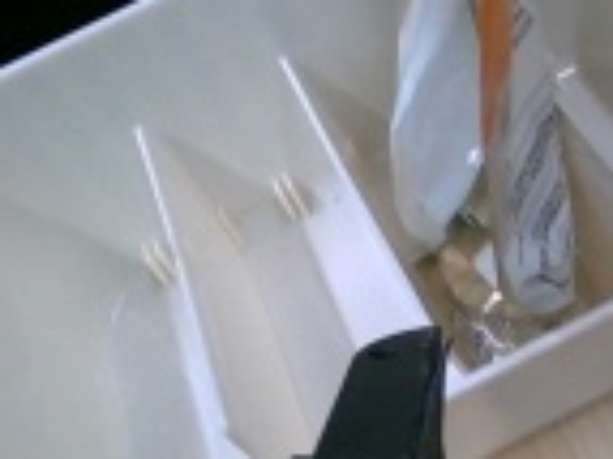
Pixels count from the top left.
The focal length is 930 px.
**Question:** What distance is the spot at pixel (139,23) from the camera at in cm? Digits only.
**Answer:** 28.9

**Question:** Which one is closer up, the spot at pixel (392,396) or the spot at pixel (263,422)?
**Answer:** spot at pixel (392,396)

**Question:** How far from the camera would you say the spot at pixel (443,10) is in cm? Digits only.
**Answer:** 24.8

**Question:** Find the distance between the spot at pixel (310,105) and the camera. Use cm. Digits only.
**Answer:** 28.9

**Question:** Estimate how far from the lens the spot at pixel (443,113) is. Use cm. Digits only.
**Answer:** 23.7

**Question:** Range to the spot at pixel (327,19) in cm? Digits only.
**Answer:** 30.0

